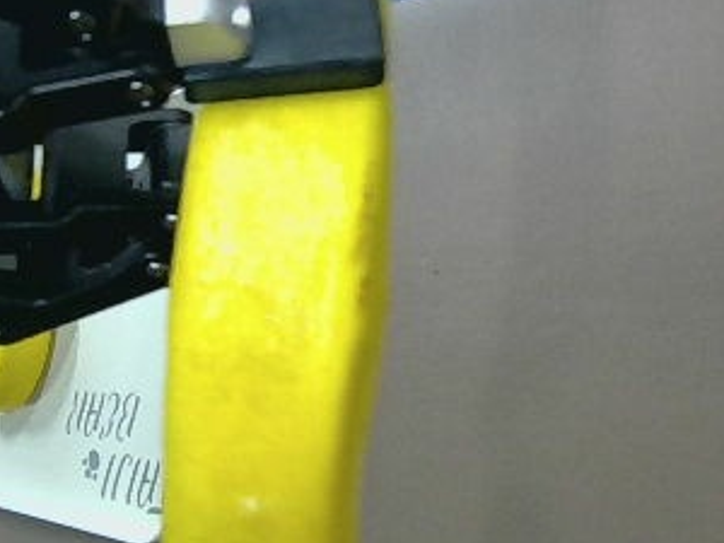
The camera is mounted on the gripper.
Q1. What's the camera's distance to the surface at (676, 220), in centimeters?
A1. 43.1 centimeters

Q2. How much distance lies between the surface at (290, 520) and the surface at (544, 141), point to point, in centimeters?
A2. 29.6 centimeters

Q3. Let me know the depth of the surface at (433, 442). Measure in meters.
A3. 0.502 meters

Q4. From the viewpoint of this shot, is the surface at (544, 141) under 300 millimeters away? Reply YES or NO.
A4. NO

